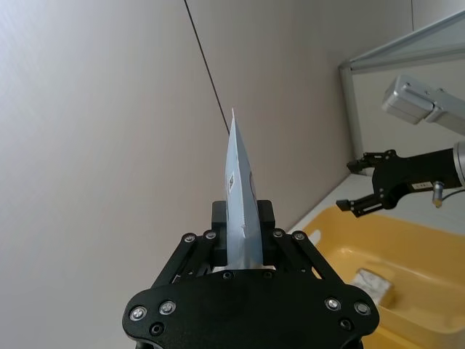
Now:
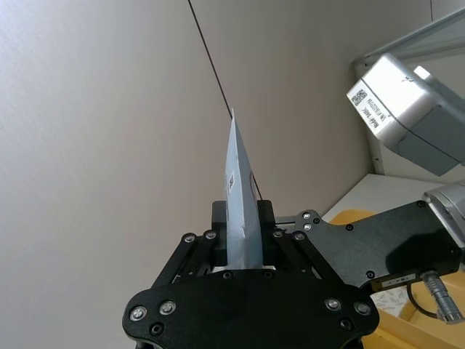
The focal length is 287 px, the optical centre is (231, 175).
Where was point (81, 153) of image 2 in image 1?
[79, 149]
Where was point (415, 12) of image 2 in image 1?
[397, 20]
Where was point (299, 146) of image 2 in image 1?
[288, 145]
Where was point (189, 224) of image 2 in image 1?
[182, 219]
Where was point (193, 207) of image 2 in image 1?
[186, 203]
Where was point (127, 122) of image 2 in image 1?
[124, 120]
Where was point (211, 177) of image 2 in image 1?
[203, 174]
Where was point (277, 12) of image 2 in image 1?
[269, 16]
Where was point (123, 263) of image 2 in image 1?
[117, 257]
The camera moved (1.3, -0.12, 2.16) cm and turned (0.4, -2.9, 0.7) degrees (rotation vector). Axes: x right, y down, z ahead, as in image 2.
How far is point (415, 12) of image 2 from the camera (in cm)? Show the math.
Same point in image 1: (397, 20)
Lens distortion: small
With the camera's turn undone = (397, 20) rotated by (-0.4, 2.9, -0.7) degrees = (414, 16)
Parallax in y = 16 − 12 = 4 px, too small to triangulate
Estimated depth ≈ 92.1 cm
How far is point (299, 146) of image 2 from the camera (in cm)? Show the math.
Same point in image 1: (288, 145)
Lens distortion: small
With the camera's turn undone = (288, 145) rotated by (-0.4, 2.9, -0.7) degrees = (303, 146)
Parallax in x = 303 − 299 = 4 px, too small to triangulate
Estimated depth ≈ 71.2 cm
